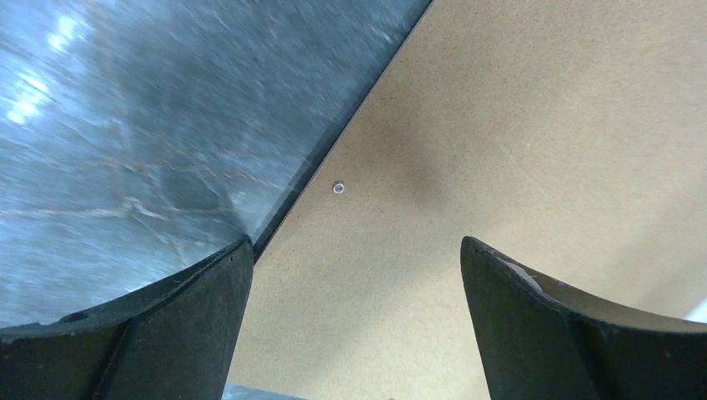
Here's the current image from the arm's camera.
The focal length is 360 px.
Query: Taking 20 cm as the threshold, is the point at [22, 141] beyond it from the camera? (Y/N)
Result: N
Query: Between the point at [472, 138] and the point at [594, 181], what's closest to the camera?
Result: point at [472, 138]
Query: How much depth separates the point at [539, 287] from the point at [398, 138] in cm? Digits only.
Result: 5.2
